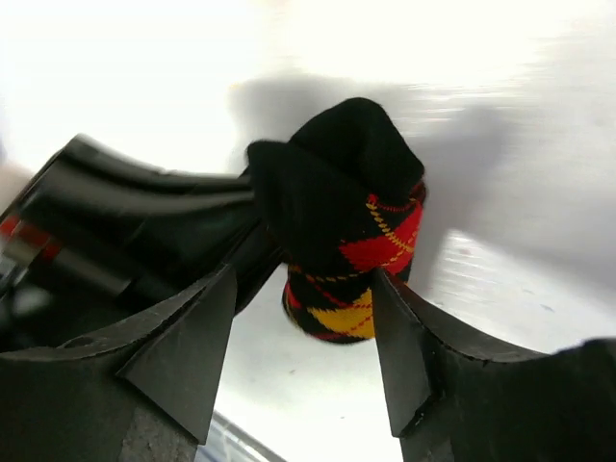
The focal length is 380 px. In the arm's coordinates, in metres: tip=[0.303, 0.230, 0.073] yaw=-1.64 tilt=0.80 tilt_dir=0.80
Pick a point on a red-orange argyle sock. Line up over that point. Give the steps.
Red-orange argyle sock: pixel (341, 190)
Spot straight below the gripper: (309, 271)
Offset right in the image ≈ 0.010 m
Offset up in the image ≈ 0.035 m
Image right, in the arm's axes = (cos(yaw), sin(yaw)) = (cos(-1.64), sin(-1.64)) = (-0.069, -0.998)
Image up, in the arm's axes = (-sin(yaw), cos(yaw)) = (0.998, -0.069)
Move = offset right × image right + offset up × image up = 0.010 × (-0.069, -0.998) + 0.035 × (0.998, -0.069) = (0.034, -0.012) m
New position = tip + move = (0.303, 0.230) + (0.034, -0.012) = (0.337, 0.218) m
Length of the move = √(0.034² + (-0.012)²) = 0.036 m
Already lined up (within 0.02 m)? 0.036 ≥ 0.02, so no
